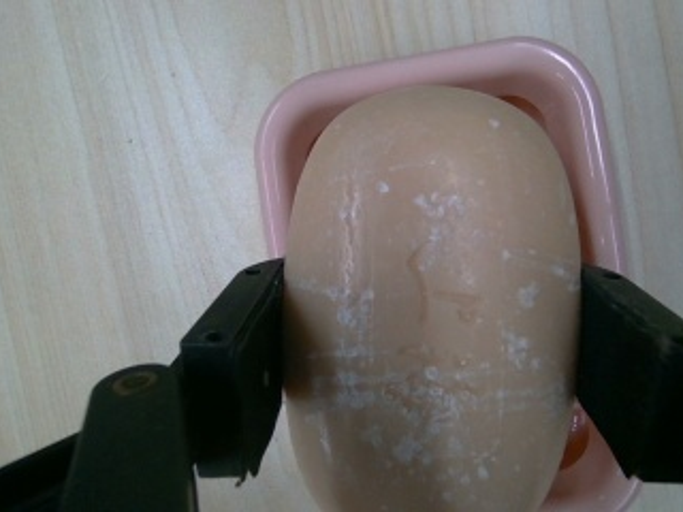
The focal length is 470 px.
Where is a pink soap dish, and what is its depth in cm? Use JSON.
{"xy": [521, 69], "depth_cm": 11.1}
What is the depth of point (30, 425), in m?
0.159
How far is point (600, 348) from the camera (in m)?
0.079
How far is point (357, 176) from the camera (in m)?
0.075
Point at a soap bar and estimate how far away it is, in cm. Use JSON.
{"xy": [432, 304], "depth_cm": 7.1}
